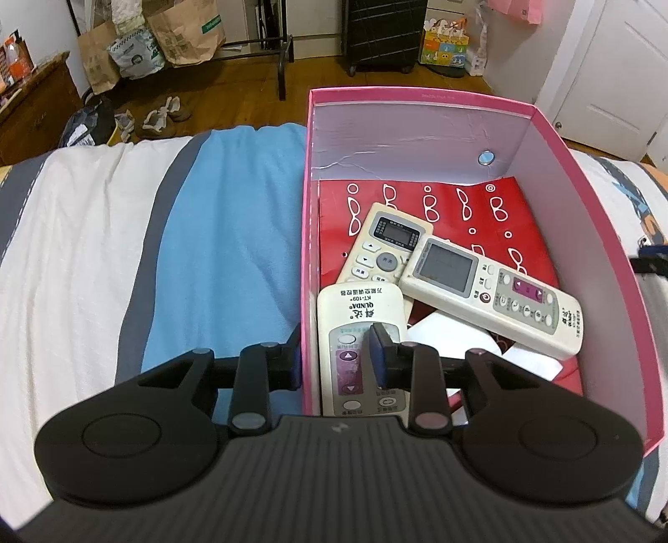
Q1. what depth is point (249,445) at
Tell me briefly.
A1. That's 5.2 cm.

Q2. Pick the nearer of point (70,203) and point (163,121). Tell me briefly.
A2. Point (70,203), it seems.

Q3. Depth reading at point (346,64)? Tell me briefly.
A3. About 125.8 cm.

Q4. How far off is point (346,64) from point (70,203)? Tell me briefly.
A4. Looks like 133.8 cm.

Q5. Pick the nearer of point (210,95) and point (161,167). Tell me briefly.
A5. point (161,167)

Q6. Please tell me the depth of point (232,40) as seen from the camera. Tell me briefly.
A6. Its depth is about 120.7 cm.

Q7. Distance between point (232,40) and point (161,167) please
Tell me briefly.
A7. My estimate is 134.8 cm.

